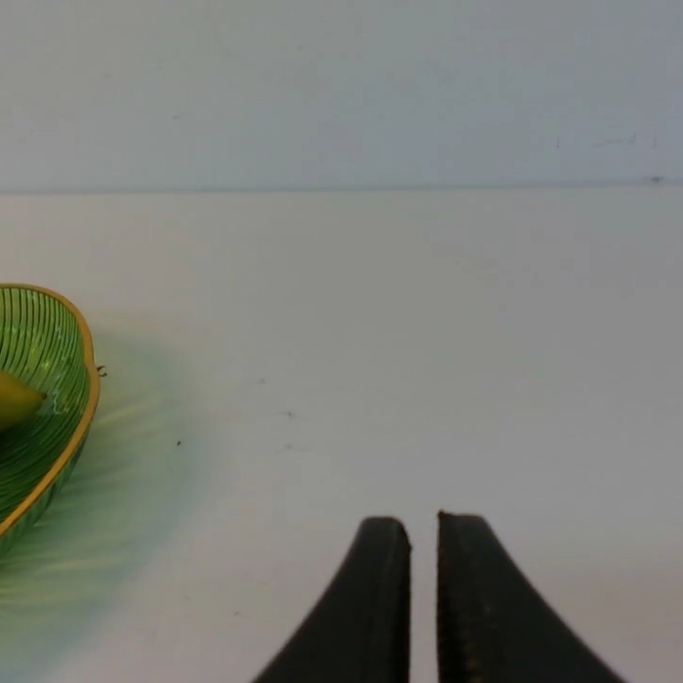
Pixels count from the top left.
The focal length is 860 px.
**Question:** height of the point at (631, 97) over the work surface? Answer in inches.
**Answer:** It's 2.3 in up.

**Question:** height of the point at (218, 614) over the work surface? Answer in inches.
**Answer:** It's 0.0 in up.

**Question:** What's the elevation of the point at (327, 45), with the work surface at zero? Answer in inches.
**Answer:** It's 3.7 in up.

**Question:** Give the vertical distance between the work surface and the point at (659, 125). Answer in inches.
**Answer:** It's 1.5 in up.

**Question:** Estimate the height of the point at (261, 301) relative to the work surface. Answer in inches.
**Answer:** It's 0.0 in up.

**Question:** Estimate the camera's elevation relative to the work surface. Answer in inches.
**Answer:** It's 10.0 in up.

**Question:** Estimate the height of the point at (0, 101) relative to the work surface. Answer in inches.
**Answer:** Its height is 2.4 in.

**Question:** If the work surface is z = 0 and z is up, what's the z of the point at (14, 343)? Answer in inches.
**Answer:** Its height is 0.7 in.

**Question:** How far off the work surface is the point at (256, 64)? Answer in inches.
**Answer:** Its height is 3.3 in.

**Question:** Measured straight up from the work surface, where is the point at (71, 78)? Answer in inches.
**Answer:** It's 3.0 in up.

